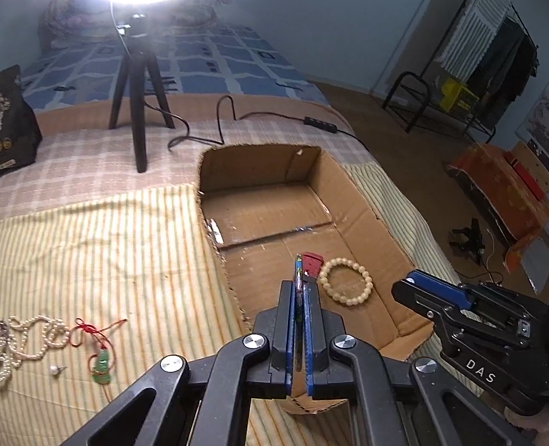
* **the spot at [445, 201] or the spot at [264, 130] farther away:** The spot at [445, 201]
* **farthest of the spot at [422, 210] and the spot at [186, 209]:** The spot at [422, 210]
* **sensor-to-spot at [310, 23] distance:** 1310 mm
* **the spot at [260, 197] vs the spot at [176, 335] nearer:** The spot at [176, 335]
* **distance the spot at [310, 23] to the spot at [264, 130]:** 1434 mm
